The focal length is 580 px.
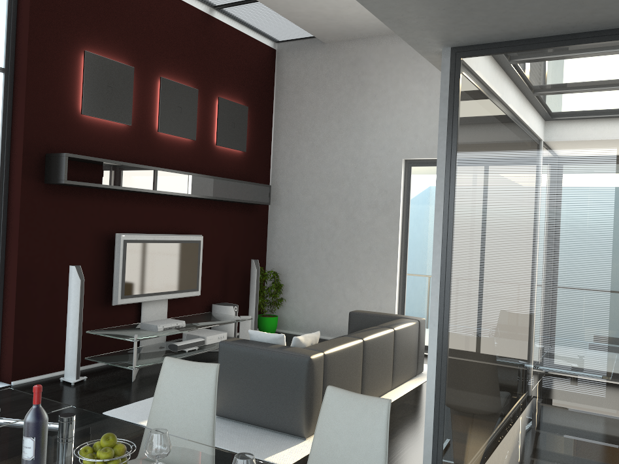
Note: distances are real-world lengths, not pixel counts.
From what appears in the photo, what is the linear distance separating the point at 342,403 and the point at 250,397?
2425 mm

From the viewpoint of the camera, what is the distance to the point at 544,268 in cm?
296

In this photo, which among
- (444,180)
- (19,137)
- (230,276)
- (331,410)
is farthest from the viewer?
(230,276)

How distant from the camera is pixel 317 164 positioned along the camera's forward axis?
888 cm

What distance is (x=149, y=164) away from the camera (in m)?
7.08

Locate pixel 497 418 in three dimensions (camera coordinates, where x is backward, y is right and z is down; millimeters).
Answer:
(-3066, 994, 988)

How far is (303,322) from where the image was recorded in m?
8.95

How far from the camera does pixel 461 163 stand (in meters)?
3.19

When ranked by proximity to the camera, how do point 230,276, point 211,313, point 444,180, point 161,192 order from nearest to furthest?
1. point 444,180
2. point 161,192
3. point 211,313
4. point 230,276

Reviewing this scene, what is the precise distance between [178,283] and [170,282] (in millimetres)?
154

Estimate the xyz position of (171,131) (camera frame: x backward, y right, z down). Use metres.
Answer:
(-7.30, -1.73, -1.26)

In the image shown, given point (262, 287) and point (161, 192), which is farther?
point (262, 287)

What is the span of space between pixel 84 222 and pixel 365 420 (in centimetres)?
482

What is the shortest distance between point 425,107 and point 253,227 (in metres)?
3.13

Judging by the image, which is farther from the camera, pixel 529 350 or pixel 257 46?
pixel 257 46

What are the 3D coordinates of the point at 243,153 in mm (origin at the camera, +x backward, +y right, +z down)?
(-8686, -988, -1170)

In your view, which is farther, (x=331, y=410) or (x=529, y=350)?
(x=529, y=350)

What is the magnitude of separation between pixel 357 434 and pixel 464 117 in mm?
1789

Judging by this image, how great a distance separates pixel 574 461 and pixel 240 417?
273 centimetres

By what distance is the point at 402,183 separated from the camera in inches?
323

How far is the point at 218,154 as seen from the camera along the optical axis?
820cm

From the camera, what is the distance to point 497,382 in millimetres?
3066

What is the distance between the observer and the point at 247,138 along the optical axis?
8.76 meters
